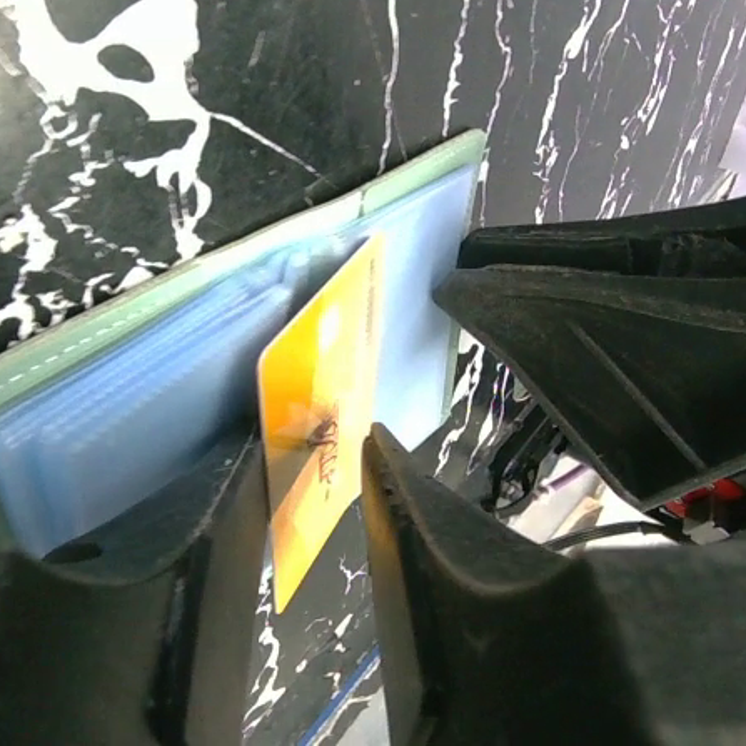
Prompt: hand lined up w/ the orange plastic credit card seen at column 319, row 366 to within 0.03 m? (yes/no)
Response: yes

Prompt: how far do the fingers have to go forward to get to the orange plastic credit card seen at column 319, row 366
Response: 0.3 in

